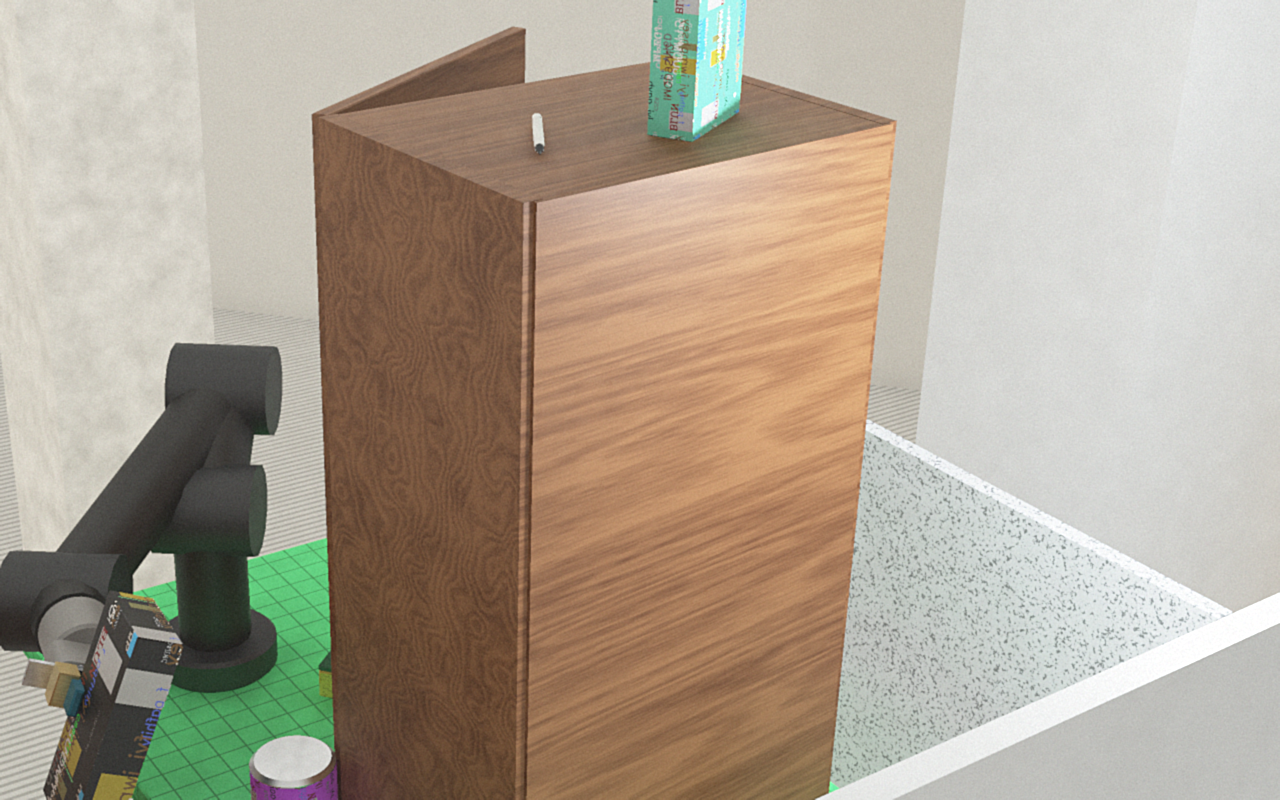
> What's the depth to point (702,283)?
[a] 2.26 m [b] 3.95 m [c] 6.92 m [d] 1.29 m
d
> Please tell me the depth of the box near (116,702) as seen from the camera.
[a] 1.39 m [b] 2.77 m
a
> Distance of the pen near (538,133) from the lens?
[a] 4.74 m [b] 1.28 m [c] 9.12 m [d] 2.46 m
b
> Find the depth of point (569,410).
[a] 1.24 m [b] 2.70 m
a
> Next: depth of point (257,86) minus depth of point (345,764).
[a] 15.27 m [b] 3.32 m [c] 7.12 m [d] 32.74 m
b
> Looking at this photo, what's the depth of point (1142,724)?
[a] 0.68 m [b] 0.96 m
b
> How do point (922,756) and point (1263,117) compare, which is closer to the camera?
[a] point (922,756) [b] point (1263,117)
a
